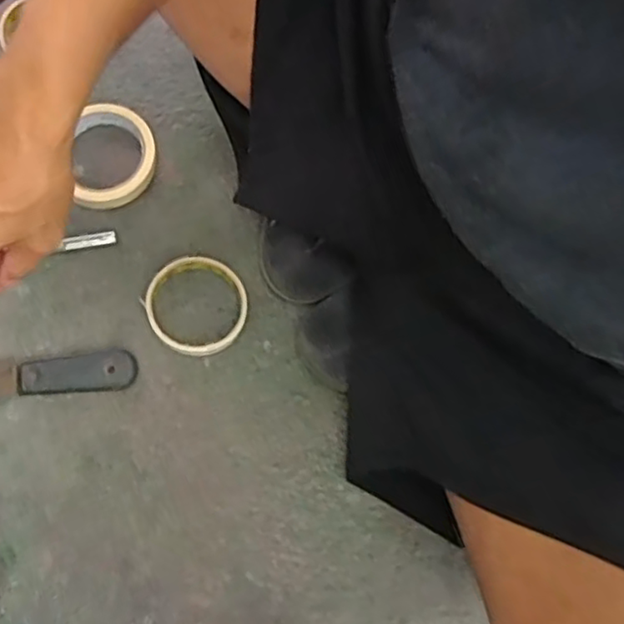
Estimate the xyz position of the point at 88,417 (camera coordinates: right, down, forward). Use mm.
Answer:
(-188, 88, 519)

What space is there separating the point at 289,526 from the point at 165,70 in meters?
0.435

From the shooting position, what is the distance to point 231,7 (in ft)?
1.433

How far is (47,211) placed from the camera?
0.358 m

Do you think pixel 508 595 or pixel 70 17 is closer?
pixel 70 17

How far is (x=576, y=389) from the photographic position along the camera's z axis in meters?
0.394

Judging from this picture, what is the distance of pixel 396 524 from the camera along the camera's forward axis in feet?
1.772

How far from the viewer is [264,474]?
0.535 m

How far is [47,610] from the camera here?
481 millimetres

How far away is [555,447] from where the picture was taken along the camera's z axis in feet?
1.256

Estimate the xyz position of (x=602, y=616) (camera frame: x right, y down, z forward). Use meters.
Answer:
(0.135, 0.146, 0.346)

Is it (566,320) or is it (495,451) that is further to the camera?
(495,451)

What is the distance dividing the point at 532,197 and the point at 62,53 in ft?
0.791

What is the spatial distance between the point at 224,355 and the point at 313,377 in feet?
0.252

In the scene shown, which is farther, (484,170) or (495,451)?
(495,451)

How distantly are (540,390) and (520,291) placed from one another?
77mm

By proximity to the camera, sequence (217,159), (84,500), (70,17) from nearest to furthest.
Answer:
(70,17), (84,500), (217,159)

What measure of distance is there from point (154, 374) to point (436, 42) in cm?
34.0

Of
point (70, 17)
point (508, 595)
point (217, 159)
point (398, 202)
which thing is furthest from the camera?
point (217, 159)

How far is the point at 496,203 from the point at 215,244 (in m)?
0.301

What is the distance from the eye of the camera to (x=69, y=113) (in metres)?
0.336

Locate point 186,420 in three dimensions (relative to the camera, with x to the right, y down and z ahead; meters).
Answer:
(-0.108, 0.090, 0.533)

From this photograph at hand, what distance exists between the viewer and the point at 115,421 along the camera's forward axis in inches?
20.56
